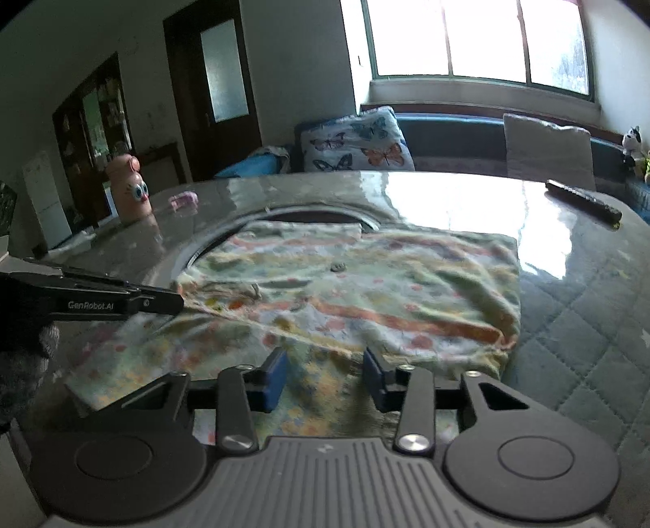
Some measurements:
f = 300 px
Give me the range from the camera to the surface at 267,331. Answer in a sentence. The estimated depth of the surface at 267,331 from the camera is 19 centimetres.
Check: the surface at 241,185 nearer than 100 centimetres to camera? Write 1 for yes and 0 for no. 1
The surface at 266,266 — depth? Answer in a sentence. The z-distance from the camera to the surface at 266,266 is 32 centimetres.
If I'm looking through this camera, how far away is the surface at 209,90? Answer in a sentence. From the look of it, the surface at 209,90 is 236 centimetres from the camera.
